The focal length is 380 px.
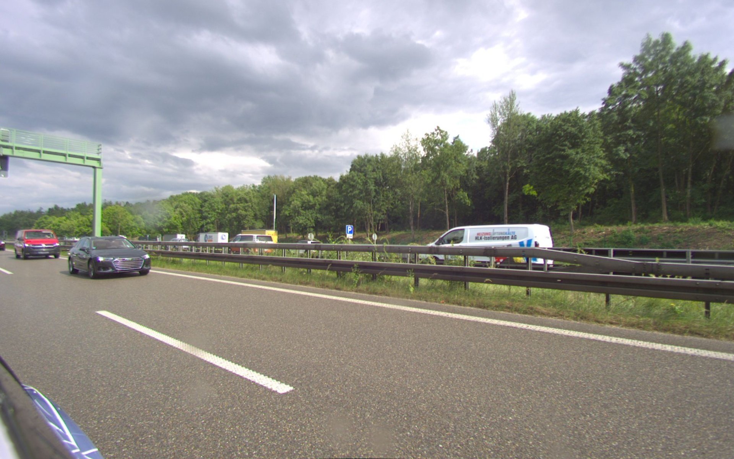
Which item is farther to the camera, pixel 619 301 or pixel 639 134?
pixel 639 134

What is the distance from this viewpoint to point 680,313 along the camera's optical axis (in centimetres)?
547

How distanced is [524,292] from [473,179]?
65.8m

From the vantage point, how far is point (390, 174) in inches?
2309

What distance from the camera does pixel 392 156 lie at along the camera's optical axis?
59630 millimetres

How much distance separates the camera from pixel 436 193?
163 feet

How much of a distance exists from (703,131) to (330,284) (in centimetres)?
4218

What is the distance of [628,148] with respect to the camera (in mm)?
35520

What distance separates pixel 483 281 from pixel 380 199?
2465 inches

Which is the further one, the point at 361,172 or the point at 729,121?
the point at 361,172

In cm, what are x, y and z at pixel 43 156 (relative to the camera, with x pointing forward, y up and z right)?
(2762, 504, -2299)

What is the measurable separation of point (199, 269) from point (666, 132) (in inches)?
1734

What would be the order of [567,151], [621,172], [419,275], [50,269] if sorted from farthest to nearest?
[621,172]
[567,151]
[50,269]
[419,275]

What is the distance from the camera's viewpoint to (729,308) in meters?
6.63

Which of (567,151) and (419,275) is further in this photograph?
(567,151)

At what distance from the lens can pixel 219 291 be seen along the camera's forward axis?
32.8 ft

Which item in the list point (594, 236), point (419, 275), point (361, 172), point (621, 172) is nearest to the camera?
point (419, 275)

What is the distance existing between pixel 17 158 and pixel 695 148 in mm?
55812

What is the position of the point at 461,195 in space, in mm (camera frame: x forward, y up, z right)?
(57058, 4780, 15075)

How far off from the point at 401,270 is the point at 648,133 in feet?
143

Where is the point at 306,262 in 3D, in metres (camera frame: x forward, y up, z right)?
(11.29, -0.98, -1.63)

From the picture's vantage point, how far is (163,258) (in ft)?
64.8

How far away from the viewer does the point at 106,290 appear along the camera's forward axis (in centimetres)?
1042
